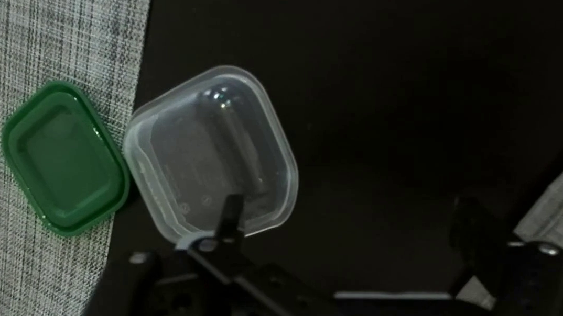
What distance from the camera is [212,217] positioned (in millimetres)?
215

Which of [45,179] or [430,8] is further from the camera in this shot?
[45,179]

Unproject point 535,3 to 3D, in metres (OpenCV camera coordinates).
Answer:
(0.102, -0.062, 0.158)

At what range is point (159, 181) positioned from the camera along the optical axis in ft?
0.714

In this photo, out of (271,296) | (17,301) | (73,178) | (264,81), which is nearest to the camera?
(271,296)

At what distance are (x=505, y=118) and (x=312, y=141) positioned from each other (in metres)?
0.087

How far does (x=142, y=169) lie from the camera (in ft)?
0.712

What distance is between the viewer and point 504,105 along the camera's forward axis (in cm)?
16.9

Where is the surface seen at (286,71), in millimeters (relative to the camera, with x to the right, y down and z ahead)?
(2, -44, 197)

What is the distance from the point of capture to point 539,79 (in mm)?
163

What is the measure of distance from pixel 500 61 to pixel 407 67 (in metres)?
0.037

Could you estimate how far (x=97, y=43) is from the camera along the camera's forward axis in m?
0.231

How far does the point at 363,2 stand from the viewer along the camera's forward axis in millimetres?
179

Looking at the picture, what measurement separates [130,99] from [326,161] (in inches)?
4.92

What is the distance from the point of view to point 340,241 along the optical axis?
206 mm

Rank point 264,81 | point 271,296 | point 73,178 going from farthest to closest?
point 73,178
point 264,81
point 271,296

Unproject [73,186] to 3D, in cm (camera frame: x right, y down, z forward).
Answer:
(-14.0, 1.9, 25.7)

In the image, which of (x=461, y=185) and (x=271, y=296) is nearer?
(x=271, y=296)

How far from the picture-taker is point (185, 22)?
0.692 feet

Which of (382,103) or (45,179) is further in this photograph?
(45,179)

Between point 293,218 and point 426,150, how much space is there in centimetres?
7.8

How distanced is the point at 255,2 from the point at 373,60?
6.6 cm

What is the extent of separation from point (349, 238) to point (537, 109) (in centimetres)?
10.3
